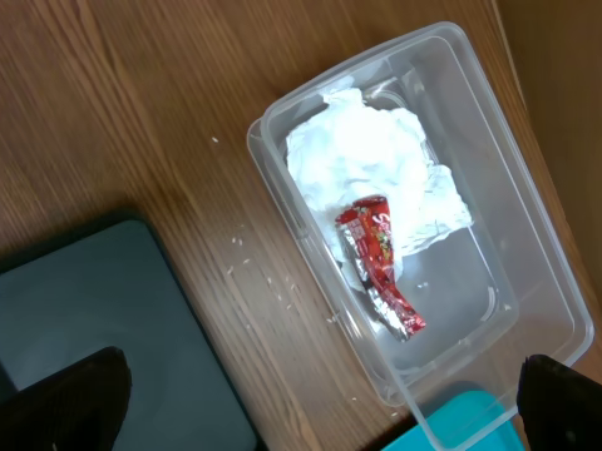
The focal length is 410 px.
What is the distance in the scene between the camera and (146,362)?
1.202 ft

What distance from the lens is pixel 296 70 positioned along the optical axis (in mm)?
391

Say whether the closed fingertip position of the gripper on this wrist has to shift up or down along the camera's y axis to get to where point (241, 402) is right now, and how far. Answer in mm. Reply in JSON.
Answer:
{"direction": "down", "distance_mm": 134}

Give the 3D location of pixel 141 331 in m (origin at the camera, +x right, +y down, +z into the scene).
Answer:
(-0.139, 0.093, 0.365)

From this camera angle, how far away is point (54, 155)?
1.149ft

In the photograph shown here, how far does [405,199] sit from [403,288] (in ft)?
0.312

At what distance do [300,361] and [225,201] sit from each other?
17.2 cm

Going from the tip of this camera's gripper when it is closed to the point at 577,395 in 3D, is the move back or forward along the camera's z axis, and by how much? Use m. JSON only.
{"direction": "back", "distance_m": 0.024}

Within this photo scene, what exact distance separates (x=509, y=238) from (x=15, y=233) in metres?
0.442

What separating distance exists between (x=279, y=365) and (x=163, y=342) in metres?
0.109

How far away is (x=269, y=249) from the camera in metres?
0.390

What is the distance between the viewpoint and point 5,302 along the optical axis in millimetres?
343

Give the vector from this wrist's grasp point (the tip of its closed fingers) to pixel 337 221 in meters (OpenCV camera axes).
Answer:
(0.029, -0.038, 0.274)

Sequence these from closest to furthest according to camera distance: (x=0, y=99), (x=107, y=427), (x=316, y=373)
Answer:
1. (x=107, y=427)
2. (x=0, y=99)
3. (x=316, y=373)

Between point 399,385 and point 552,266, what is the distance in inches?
6.88

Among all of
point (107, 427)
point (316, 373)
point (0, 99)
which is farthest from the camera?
point (316, 373)

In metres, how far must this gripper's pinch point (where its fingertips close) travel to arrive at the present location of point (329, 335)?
0.320

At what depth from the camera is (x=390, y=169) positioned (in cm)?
38.9

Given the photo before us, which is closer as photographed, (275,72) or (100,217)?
(100,217)

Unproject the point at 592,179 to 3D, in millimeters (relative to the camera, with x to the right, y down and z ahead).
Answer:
(320, -50, 423)

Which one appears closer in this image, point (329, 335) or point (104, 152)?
point (104, 152)

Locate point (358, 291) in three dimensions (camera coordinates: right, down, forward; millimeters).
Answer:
(55, 63, 388)

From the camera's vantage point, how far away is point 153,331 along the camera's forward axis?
367 mm

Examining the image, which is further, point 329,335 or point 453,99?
point 329,335

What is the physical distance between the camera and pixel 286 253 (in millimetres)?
394

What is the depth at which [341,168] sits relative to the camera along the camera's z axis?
1.248 feet

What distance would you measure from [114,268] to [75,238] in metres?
0.039
